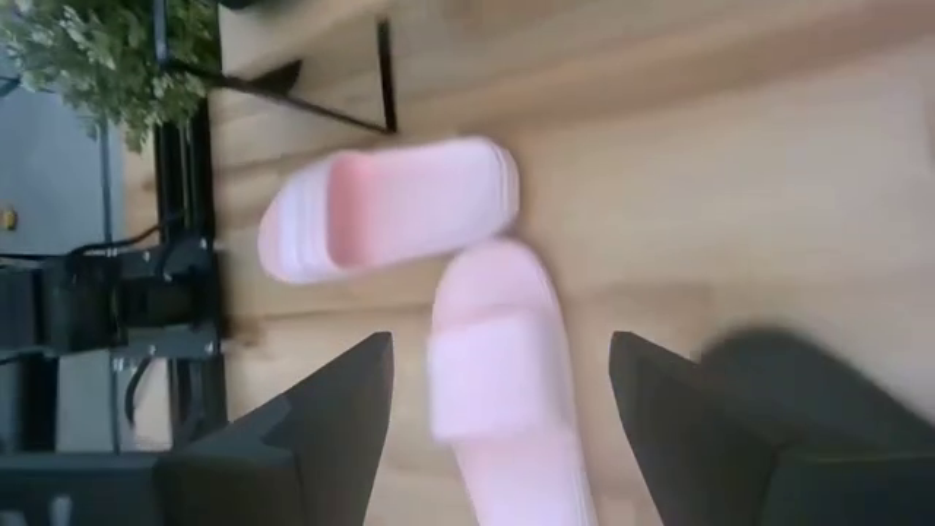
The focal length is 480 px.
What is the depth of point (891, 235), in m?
0.25
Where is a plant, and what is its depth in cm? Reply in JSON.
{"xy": [79, 43], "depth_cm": 29.2}
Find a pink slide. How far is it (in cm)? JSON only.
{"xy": [501, 399], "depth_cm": 29.1}
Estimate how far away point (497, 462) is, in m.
0.32
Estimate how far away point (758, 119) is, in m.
0.28
